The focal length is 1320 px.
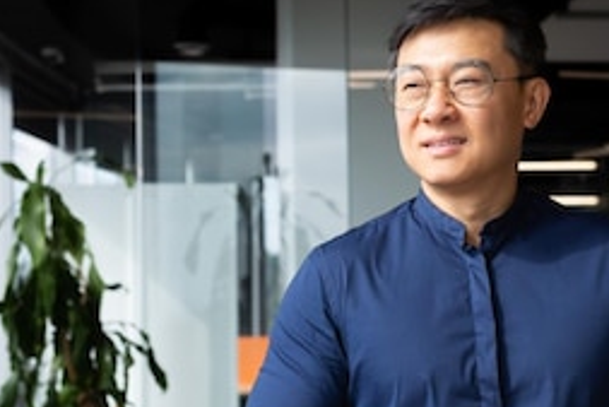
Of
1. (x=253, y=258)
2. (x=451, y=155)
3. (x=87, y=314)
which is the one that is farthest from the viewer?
(x=253, y=258)

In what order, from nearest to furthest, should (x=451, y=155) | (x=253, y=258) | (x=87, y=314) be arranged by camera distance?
(x=451, y=155), (x=87, y=314), (x=253, y=258)

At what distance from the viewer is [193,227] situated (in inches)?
212

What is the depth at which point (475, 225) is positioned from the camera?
168 cm

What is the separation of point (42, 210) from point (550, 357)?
313 cm

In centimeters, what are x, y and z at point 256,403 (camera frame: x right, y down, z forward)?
(-6, 25, 166)

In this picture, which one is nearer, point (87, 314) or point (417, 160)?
point (417, 160)

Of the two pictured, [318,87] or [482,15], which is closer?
[482,15]

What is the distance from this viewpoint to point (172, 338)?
5.36 m

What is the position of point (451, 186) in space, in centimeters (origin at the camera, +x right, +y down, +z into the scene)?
(18, -2, 165)

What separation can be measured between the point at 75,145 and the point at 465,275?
387 cm

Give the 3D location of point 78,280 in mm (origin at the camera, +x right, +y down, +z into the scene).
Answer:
(-779, 265, 4524)

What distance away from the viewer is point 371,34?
550 cm

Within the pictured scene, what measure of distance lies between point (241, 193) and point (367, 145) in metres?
0.55

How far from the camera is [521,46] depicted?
5.49ft

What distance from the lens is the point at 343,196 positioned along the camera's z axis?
211 inches

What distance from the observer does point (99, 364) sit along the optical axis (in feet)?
14.8

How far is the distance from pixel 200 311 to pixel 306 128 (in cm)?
86

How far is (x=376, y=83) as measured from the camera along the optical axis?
17.9ft

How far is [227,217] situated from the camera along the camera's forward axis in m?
5.39

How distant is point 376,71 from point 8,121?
4.94 ft

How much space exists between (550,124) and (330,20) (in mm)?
1057
